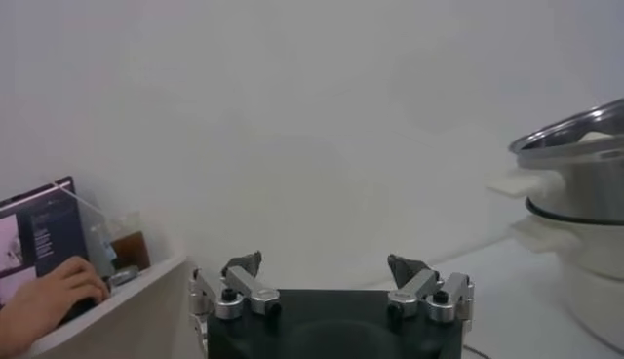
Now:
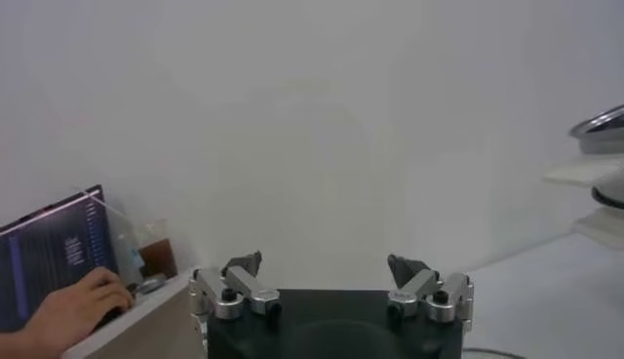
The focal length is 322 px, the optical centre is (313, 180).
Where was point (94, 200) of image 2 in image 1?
[64, 192]
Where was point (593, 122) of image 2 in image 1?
[530, 138]
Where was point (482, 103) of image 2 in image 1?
[445, 111]
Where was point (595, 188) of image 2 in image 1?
[528, 198]
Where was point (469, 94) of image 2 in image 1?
[433, 101]
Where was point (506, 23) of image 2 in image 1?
[469, 37]
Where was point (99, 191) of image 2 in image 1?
[70, 183]
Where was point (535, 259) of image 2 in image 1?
[486, 257]
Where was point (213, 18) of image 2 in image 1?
[189, 14]
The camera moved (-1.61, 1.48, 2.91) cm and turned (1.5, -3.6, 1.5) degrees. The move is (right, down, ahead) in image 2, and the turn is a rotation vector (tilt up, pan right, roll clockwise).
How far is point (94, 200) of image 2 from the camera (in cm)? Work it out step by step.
Match in image 1: (64, 192)
Lens distortion: small
Corrected for the turn = (64, 192) rotated by (-1.5, 3.6, -1.5) degrees = (95, 206)
Shift in y = 206 - 200 = 6 px, too small to triangulate
Estimated depth ≈ 73.7 cm
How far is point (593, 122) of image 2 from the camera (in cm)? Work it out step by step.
Match in image 1: (530, 138)
Lens distortion: small
Corrected for the turn = (530, 138) rotated by (-1.5, 3.6, -1.5) degrees = (559, 139)
Shift in x = 559 - 593 = -34 px
Pixels from centre = 559 - 313 = 246 px
Depth = (focal length · move right - pixels from centre · move ahead) / shift = (322 · (-1.61) - 246 · 2.91) / (-34) = (-518.42 - 715.86) / (-34) = -1234.28 / (-34) = 36.3 cm
